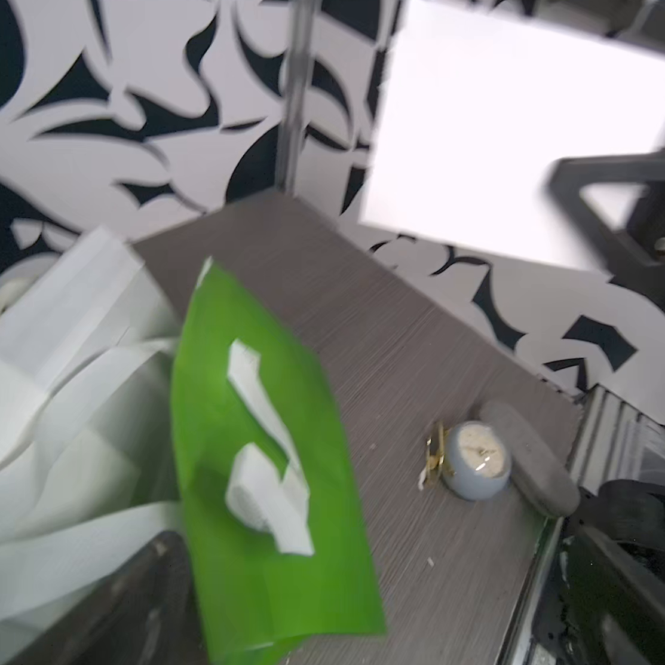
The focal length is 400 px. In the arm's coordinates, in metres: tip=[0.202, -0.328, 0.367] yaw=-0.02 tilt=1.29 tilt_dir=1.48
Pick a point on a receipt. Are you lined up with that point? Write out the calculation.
Receipt: at (500, 138)
Going straight down, the gripper lands: below the picture
Gap right in the picture ~ 0.047 m
Gap up in the picture ~ 0.150 m
Picture right, in the arm's axes = (cos(yaw), sin(yaw)) = (cos(-0.02), sin(-0.02)) = (1.000, -0.020)
Picture up, in the arm's axes = (-sin(yaw), cos(yaw)) = (0.020, 1.000)
Move = gap right * picture right + gap up * picture up = 0.047 * (1.000, -0.020) + 0.150 * (0.020, 1.000) = (0.050, 0.149) m
Goal = tip + move = (0.202, -0.328) + (0.050, 0.149) = (0.252, -0.179) m
Distance to move = sqrt(0.050**2 + 0.149**2) = 0.157 m
Lined up (within 0.02 m)? 0.157 >= 0.02, so no
